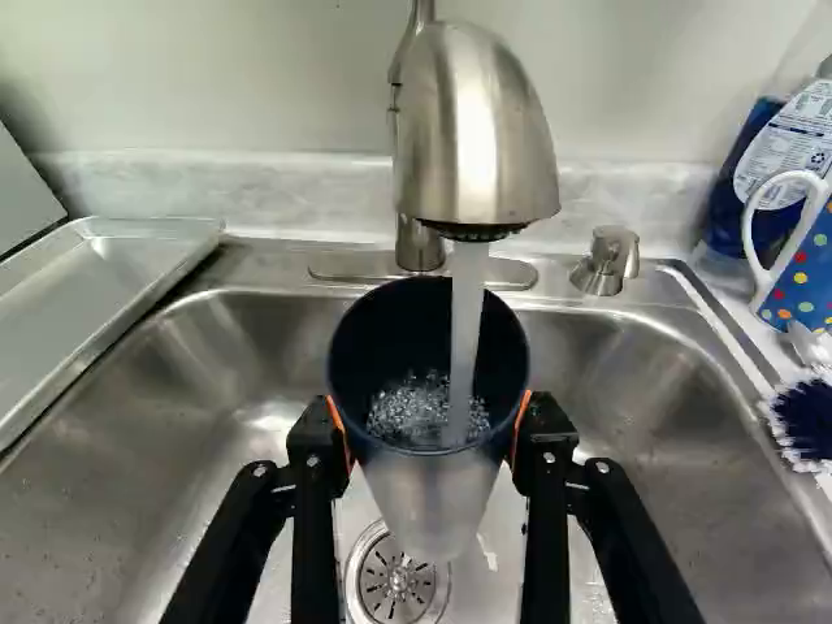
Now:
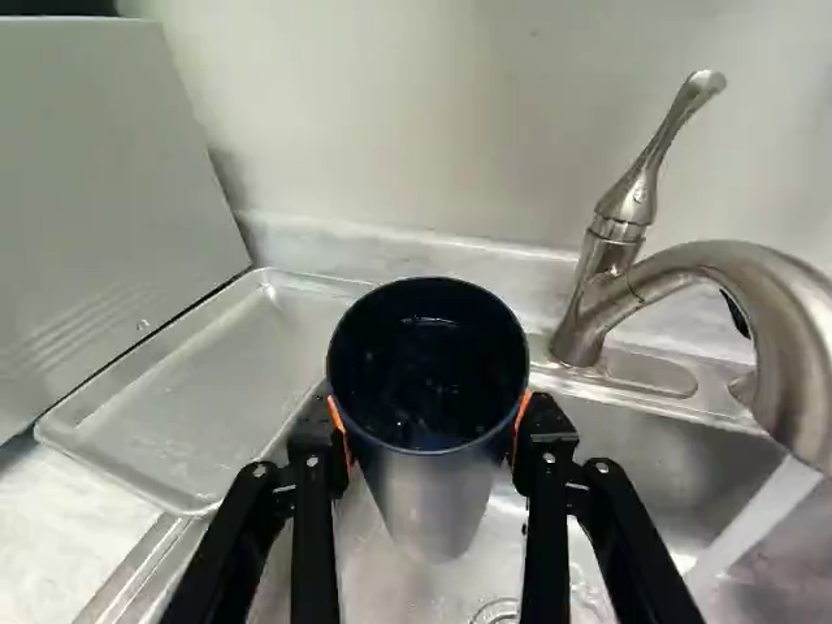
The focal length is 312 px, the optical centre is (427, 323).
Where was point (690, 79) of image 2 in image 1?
out of view
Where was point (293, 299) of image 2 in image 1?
[124, 248]
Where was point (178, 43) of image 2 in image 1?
out of view
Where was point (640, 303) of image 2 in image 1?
hidden
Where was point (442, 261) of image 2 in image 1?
[285, 184]
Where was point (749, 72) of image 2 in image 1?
out of view
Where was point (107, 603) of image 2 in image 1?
out of view
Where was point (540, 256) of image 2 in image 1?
[383, 165]
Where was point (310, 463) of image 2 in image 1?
on the gripper
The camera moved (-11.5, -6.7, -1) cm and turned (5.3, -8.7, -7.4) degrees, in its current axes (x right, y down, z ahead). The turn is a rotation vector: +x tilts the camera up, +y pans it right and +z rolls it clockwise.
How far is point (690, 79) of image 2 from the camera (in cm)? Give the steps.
Match in image 1: out of view, so can't triangulate
Depth by eye ~ 18.5 cm
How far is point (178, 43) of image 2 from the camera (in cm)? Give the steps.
Match in image 1: out of view, so can't triangulate
Depth by eye ~ 38.2 cm
